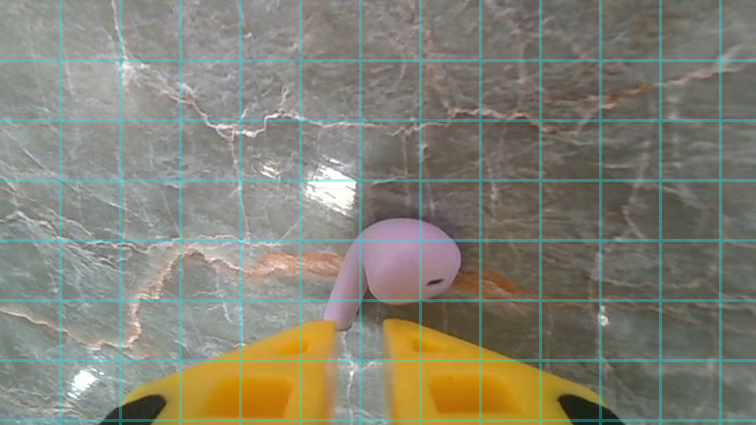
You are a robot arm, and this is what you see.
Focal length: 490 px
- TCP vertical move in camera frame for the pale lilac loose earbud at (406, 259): up
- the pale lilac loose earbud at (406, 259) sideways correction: 0.8 cm to the right
